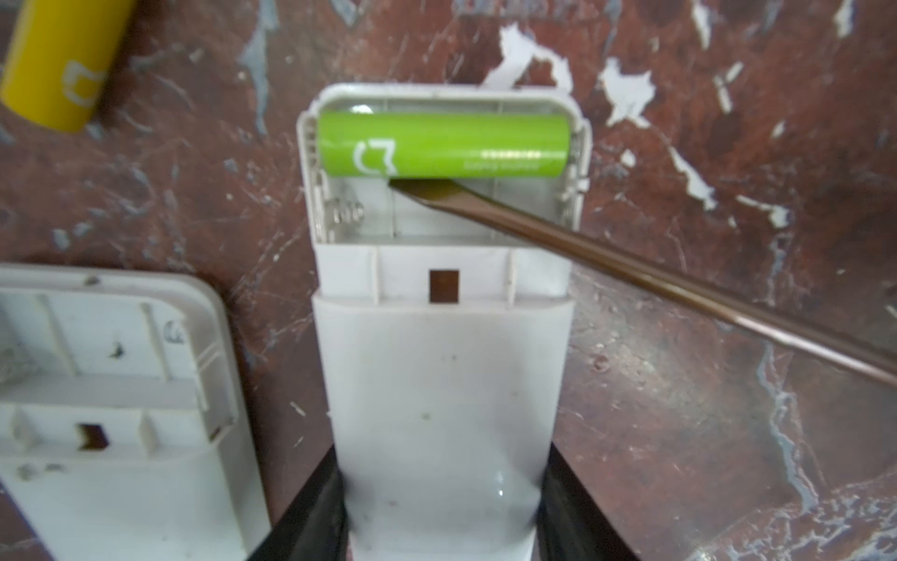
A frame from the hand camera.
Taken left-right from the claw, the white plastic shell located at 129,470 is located 3 in to the left.
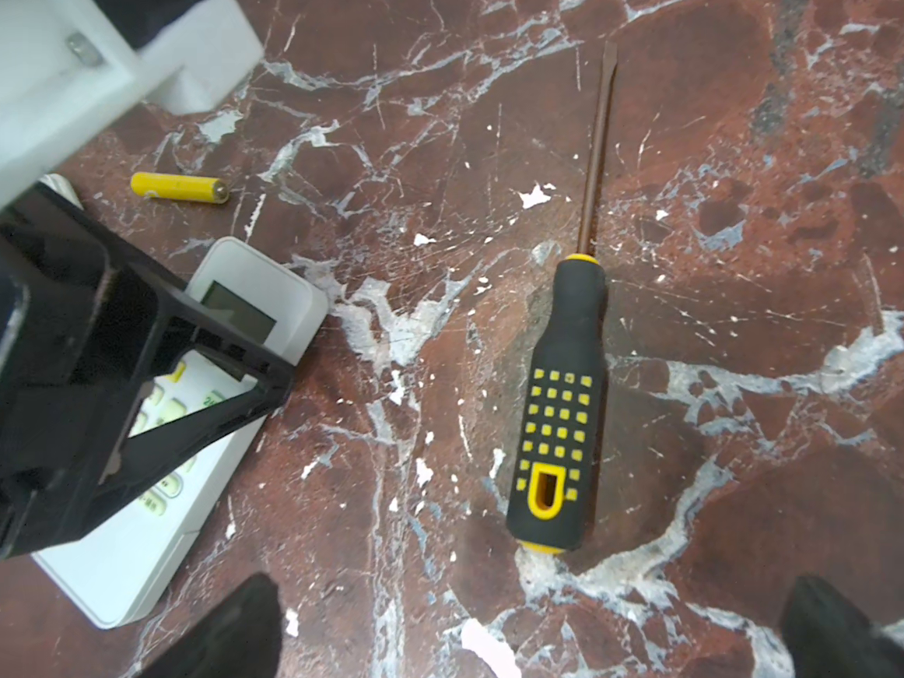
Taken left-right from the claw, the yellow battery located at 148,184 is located 7 in to the left.
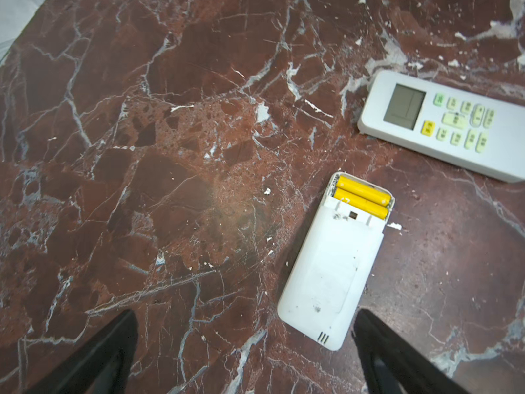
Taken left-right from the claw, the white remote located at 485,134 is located 8 in to the right.
